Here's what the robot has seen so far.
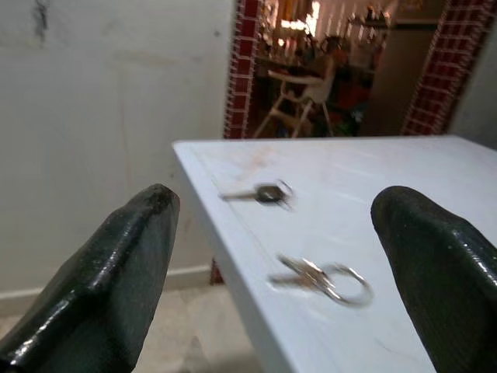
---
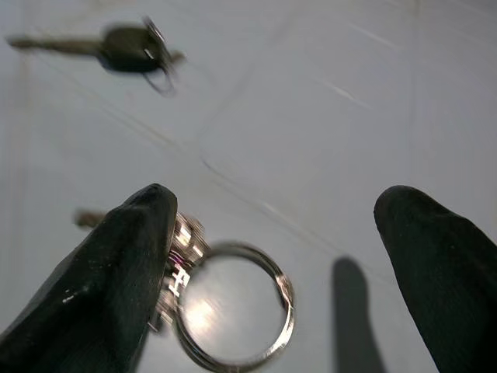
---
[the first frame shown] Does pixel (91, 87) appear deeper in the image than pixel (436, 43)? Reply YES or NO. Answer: NO.
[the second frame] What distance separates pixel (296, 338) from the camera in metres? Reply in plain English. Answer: The depth of pixel (296, 338) is 0.103 m.
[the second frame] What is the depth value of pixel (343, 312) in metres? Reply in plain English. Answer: Seen from the camera, pixel (343, 312) lies at a depth of 0.112 m.
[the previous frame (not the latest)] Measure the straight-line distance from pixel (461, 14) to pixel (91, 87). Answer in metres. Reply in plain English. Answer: Pixel (461, 14) and pixel (91, 87) are 1.299 m apart.
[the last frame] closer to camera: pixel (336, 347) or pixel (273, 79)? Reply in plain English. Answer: Between pixel (336, 347) and pixel (273, 79), the one that comes first in depth is pixel (336, 347).
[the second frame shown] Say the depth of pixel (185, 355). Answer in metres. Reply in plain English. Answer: Pixel (185, 355) appears at a camera distance of 0.093 m.
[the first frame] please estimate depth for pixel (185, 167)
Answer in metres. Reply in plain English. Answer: Pixel (185, 167) appears at a camera distance of 0.446 m.
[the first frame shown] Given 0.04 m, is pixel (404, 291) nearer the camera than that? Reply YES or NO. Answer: NO.
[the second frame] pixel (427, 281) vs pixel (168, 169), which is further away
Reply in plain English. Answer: Of pixel (427, 281) and pixel (168, 169), the one with the larger depth is pixel (168, 169).
